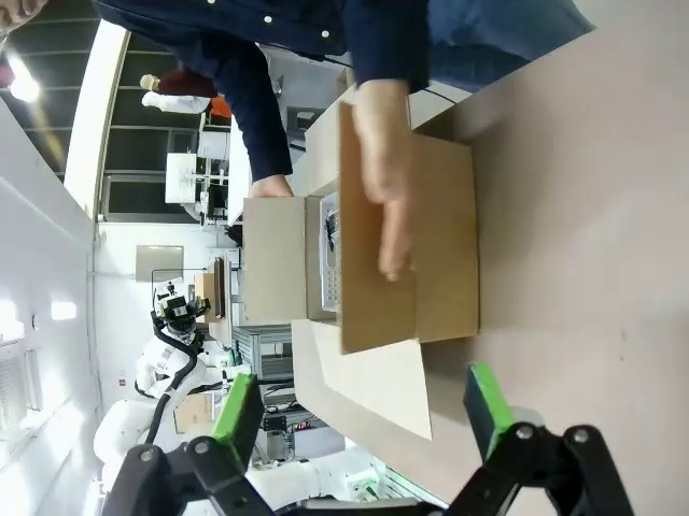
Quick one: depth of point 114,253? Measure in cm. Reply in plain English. The z-distance from the camera to point 114,253 is 517 centimeters.
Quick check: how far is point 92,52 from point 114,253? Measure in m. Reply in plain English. The Euclidean distance from point 92,52 to point 114,253 measures 3.25 meters.
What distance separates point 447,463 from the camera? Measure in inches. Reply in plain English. In this image, the depth of point 447,463 is roughly 21 inches.
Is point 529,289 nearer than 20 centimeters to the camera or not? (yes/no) no
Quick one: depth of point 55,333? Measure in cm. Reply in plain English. In camera coordinates, point 55,333 has a depth of 331 centimeters.
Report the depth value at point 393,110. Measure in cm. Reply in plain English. The distance from the camera to point 393,110 is 35 centimeters.
